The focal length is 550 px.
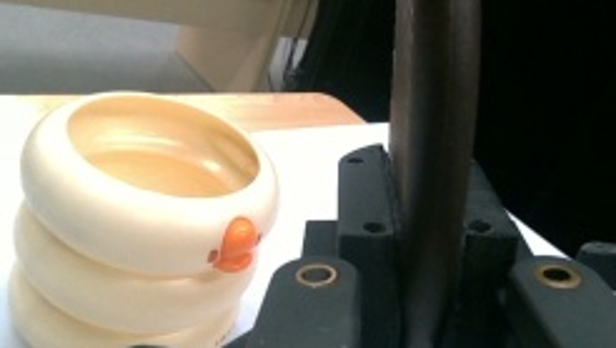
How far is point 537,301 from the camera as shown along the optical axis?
0.224ft

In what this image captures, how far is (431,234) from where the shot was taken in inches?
3.01

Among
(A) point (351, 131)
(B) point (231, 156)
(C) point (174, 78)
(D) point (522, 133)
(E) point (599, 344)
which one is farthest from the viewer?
(C) point (174, 78)

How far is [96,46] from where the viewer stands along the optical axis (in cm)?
213.1

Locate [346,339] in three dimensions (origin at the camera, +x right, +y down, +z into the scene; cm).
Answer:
(0.5, 1.9, 6.3)

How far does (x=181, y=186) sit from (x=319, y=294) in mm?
206

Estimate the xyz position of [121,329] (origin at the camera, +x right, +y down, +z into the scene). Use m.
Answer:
(-0.073, 0.061, 0.218)

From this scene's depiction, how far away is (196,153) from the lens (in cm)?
26.7

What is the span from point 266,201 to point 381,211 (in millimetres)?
138

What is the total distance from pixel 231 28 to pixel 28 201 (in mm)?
1687

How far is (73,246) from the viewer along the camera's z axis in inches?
8.02

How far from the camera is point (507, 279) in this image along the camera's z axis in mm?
76

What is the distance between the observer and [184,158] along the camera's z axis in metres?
0.27

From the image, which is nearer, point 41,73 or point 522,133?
point 522,133

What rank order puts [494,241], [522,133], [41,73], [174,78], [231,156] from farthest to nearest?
[174,78] > [41,73] > [522,133] > [231,156] > [494,241]

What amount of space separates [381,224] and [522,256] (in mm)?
22

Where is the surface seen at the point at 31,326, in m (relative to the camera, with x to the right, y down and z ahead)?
(-0.114, 0.063, 0.232)

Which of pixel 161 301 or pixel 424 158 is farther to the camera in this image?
pixel 161 301

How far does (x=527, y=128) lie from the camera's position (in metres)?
1.20

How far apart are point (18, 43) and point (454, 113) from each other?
219.4 centimetres

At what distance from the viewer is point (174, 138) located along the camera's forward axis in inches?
10.46

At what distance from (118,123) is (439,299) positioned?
8.12 inches

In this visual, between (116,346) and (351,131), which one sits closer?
(116,346)
